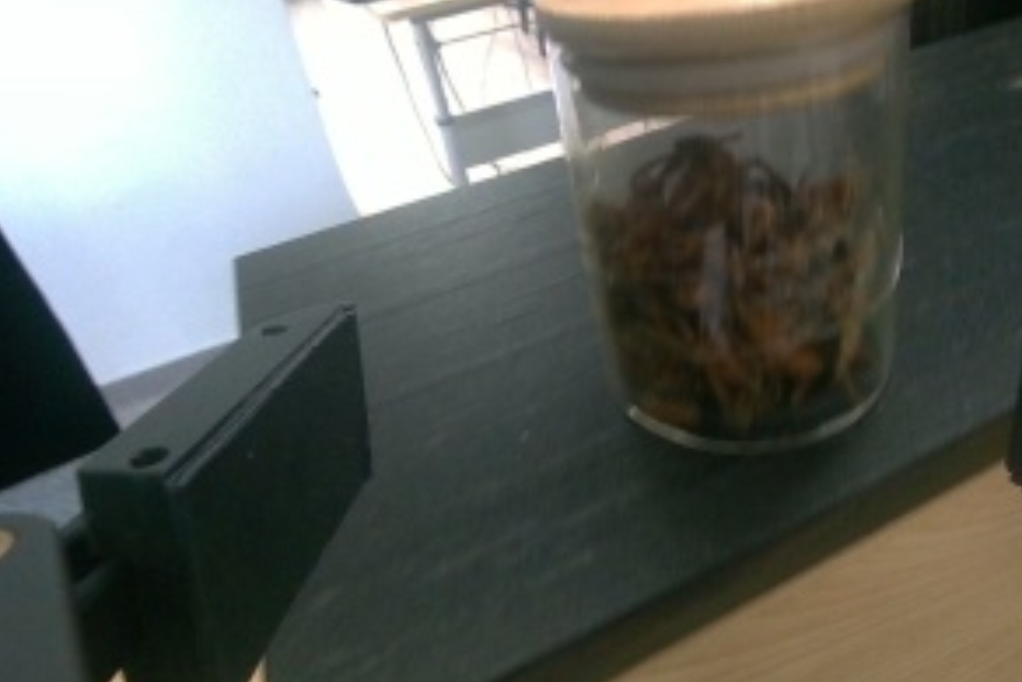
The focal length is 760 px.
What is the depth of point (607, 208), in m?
0.14
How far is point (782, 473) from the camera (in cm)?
14.6
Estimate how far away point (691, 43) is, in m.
0.11
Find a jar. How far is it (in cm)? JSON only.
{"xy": [729, 43], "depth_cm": 11.1}
